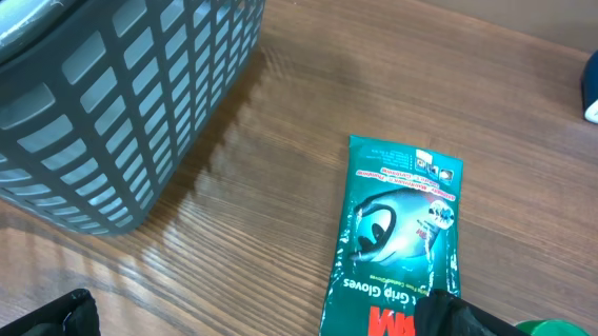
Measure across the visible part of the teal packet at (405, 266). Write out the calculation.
True size ≈ 12.9 cm
Edge pixels: (335, 255), (458, 275)
Size in the image = sqrt((458 - 335)^2 + (275 - 255)^2) = 125 px
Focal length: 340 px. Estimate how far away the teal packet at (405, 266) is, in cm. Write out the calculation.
Distance = focal length * true size / size in the image = 340 * 12.9 / 125 = 35.1 cm
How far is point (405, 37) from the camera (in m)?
0.532
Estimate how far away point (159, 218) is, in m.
0.375
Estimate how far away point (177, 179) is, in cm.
39.7
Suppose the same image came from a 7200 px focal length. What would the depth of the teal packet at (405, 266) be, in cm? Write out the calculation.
Distance = focal length * true size / size in the image = 7200 * 12.9 / 125 = 743.0 cm
